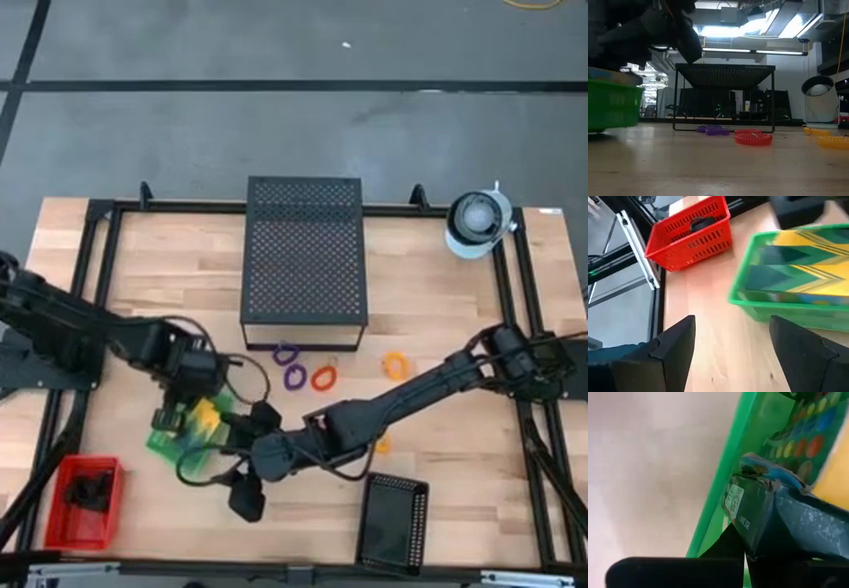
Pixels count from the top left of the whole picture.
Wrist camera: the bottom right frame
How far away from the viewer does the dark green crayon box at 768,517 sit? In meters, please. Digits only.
0.059
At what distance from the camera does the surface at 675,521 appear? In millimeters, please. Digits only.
127
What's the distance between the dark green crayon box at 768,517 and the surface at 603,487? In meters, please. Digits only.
0.111
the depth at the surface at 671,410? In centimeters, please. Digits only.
11.0
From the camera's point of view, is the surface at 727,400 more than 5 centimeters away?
yes
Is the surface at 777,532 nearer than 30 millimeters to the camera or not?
no
